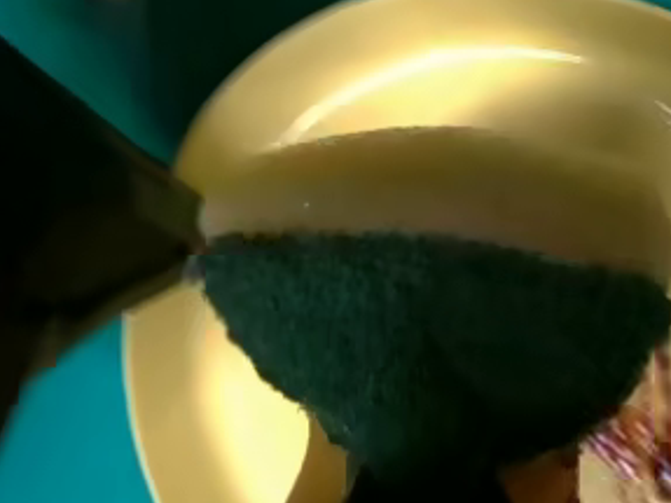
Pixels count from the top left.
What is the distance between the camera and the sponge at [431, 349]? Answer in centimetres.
7.6
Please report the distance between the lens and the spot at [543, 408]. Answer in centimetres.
7.7
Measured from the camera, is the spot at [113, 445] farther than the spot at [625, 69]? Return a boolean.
true
